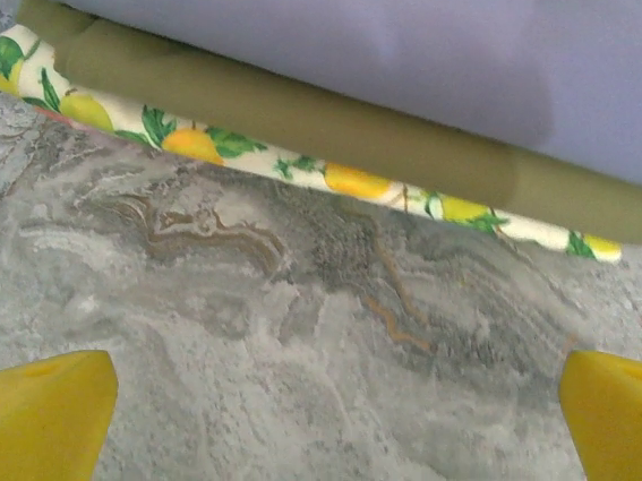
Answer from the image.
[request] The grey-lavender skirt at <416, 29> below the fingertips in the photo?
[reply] No.
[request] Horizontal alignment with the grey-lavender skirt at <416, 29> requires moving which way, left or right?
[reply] The grey-lavender skirt at <416, 29>? right.
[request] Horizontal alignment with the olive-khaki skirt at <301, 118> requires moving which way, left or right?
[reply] The olive-khaki skirt at <301, 118>? left.
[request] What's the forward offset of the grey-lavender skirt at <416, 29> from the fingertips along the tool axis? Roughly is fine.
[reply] I'd say 6 cm.
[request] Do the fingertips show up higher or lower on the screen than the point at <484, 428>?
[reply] The fingertips are higher in the photo.
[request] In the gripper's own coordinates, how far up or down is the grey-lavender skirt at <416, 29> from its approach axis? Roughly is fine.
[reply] You'd move 6 cm up.
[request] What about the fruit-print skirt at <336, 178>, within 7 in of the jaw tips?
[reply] Yes.
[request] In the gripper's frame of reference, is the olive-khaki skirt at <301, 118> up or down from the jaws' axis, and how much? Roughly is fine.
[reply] The gripper should go 4 cm up.
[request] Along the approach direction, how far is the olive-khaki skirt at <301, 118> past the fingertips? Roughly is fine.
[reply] About 7 cm.
